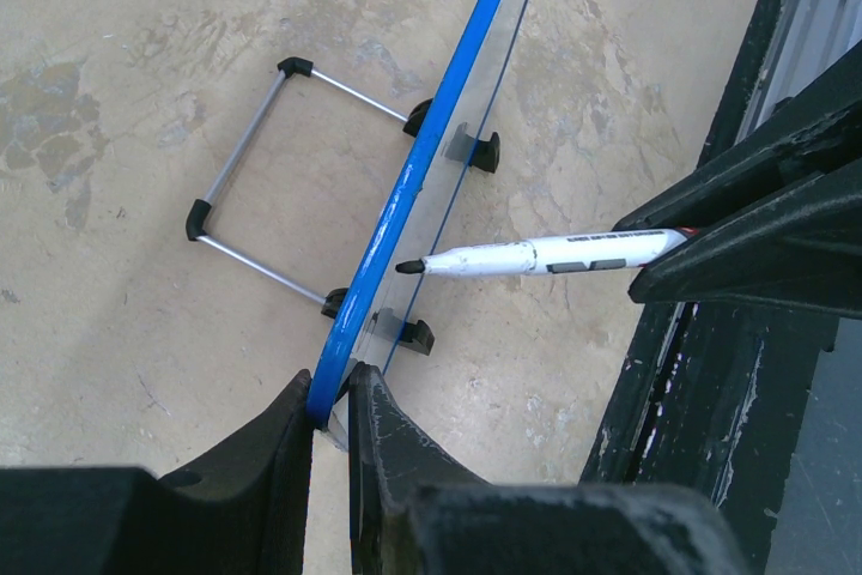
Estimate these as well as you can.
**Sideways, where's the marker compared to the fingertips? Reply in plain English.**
I need to move sideways to line up with the marker, and the move is 6.7 centimetres to the right.

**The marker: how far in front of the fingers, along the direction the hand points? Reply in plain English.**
Counting only the direction the gripper points, the marker is ahead of the jaw tips by 1.8 centimetres.

